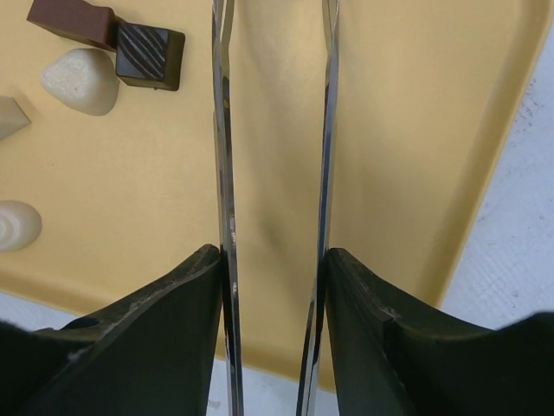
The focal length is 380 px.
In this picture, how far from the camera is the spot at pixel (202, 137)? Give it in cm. 18.3 cm or so.
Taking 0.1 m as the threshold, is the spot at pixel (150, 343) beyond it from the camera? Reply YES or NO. NO
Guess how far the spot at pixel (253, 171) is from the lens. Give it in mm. About 184 mm from the camera.
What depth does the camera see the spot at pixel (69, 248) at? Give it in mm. I'd say 202 mm.
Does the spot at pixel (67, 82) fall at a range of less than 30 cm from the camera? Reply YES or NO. YES
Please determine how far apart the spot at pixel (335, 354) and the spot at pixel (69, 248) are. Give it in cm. Estimated: 15.5 cm.
